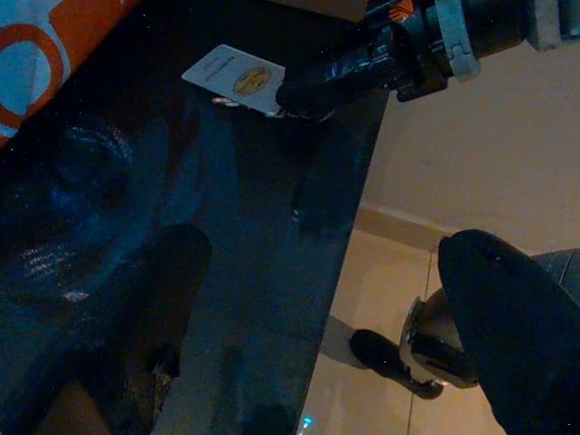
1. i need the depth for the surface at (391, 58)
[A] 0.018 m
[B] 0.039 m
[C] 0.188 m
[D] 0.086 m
C
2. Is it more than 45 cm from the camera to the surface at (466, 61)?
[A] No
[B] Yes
A
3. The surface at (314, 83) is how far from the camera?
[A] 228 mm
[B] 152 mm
A
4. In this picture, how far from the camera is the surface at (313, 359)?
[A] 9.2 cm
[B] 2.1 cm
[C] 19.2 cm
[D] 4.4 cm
C
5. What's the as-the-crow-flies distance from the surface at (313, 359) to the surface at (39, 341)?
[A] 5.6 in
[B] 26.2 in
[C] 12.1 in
A
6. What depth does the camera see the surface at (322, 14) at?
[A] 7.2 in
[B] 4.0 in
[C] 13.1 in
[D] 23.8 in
C
